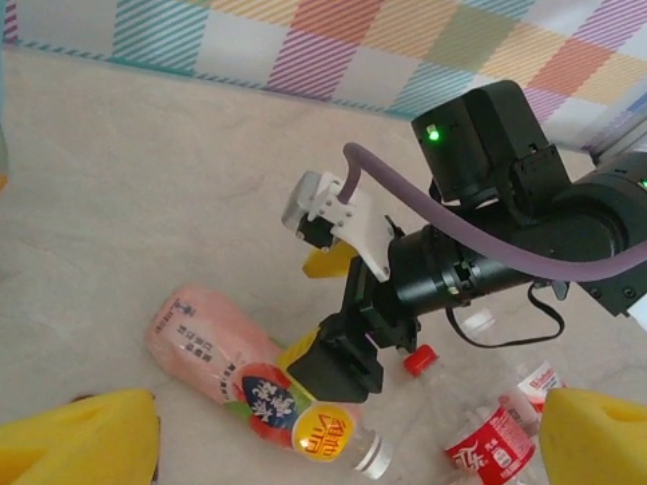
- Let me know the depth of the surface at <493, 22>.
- The depth is 60.4 cm.
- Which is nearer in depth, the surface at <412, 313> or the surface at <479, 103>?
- Going with the surface at <479, 103>.
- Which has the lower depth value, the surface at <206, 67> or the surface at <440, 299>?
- Going with the surface at <440, 299>.
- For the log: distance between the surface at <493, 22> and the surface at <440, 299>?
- roughly 41.7 cm
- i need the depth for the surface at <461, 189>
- About 31.5 cm from the camera.
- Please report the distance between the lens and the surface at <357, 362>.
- 34.1 cm.
